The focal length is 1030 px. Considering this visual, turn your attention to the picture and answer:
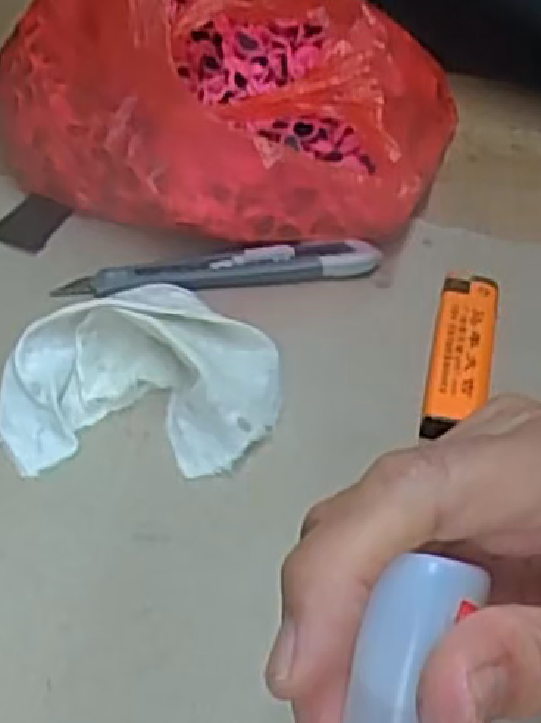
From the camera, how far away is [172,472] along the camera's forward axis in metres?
0.376

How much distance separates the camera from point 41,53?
48.0cm

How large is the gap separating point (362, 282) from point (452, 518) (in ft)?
0.846

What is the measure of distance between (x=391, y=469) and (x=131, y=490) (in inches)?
7.86

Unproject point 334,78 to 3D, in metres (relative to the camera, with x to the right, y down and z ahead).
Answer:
(0.026, -0.116, 0.424)

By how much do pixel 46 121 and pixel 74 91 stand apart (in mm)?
18

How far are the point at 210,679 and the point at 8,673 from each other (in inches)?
2.53

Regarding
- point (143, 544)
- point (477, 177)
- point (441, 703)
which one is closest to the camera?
point (441, 703)

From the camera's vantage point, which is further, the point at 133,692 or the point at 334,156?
the point at 334,156

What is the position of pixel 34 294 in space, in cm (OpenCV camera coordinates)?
(-10.2, -2.9, 44.7)

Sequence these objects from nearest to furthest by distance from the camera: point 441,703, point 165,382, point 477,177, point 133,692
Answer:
point 441,703 → point 133,692 → point 165,382 → point 477,177

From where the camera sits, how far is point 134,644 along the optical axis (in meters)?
0.332

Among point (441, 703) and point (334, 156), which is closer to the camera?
point (441, 703)

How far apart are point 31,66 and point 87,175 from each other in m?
0.063

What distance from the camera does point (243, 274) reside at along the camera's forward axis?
437 mm

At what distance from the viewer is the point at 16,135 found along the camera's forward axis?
47.2 cm

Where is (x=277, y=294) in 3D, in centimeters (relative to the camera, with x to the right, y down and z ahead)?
(0.3, -2.8, 43.3)

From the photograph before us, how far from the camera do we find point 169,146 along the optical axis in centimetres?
43.3

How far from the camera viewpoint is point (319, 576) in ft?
0.592

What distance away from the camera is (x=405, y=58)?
47.5 cm

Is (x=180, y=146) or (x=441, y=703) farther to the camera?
(x=180, y=146)

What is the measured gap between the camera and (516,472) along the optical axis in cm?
18.9

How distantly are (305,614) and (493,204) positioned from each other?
340 mm
